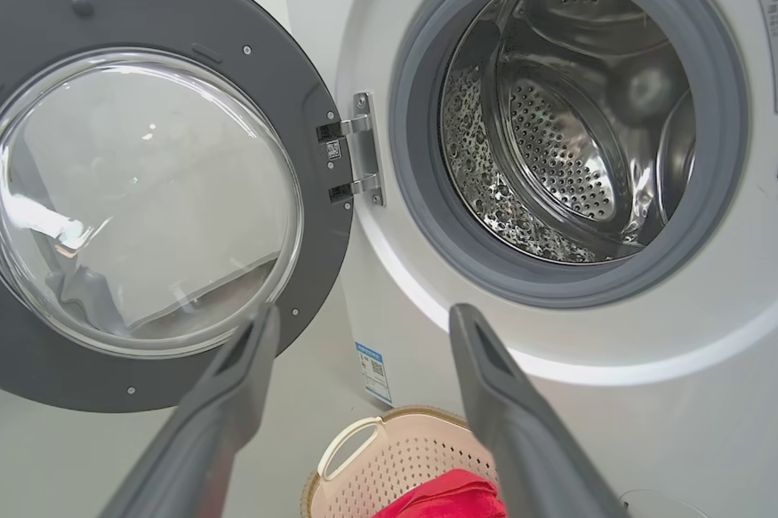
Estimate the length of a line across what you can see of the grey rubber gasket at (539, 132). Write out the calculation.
True size ≈ 28.7 cm
Edge pixels: (390, 132), (748, 132)
Size in pixels = 748 - 390 = 358 px
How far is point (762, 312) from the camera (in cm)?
28.0
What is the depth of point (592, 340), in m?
0.393
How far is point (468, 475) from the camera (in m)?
0.442
